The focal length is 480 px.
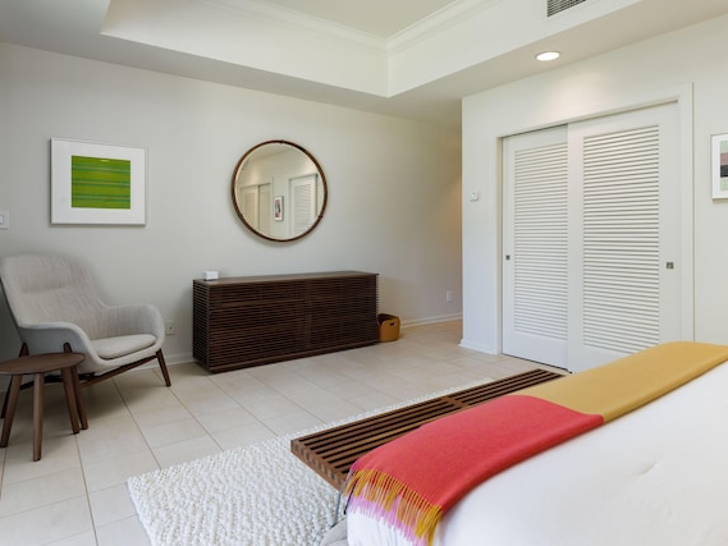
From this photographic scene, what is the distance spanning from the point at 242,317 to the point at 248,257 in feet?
2.45

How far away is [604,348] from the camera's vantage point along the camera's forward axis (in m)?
3.52

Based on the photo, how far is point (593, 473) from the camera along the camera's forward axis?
104cm

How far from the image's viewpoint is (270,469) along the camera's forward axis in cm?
222

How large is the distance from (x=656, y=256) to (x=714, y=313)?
50 cm

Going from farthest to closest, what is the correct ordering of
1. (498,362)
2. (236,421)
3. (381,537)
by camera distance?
1. (498,362)
2. (236,421)
3. (381,537)

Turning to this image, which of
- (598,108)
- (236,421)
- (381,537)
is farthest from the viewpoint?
(598,108)

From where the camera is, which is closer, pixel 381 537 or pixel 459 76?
pixel 381 537

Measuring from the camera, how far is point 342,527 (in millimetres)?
1534

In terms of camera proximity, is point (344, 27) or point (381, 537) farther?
point (344, 27)

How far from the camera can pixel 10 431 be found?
268 centimetres

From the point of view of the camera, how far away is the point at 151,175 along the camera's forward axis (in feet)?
13.1

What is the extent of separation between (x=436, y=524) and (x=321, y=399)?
7.38 ft

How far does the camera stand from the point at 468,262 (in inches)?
181

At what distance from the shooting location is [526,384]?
2463mm

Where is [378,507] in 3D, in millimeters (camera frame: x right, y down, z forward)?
(35, 573, 1170)

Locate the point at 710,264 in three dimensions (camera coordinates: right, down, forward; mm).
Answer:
(2147, -55, 2908)

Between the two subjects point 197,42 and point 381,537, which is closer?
point 381,537

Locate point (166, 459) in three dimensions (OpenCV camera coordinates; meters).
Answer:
(-0.97, 0.92, 2.38)

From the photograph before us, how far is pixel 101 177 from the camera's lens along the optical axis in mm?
3763

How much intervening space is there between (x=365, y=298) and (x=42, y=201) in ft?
9.00

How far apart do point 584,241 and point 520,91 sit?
1389 mm

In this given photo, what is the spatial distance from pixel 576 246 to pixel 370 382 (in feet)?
6.24
